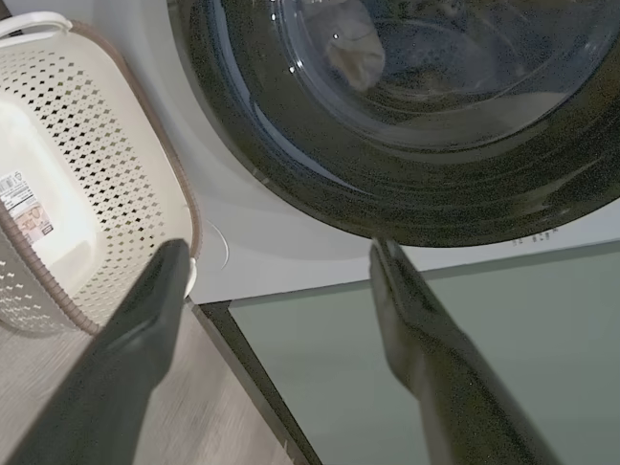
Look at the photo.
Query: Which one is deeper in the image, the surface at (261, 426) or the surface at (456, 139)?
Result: surface at (261, 426)
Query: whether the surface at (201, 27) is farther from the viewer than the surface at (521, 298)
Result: no
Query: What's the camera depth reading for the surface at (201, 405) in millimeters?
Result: 722
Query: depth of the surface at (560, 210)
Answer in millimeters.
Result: 437
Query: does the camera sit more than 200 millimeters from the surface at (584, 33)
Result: yes
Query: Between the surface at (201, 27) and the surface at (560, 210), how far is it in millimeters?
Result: 370
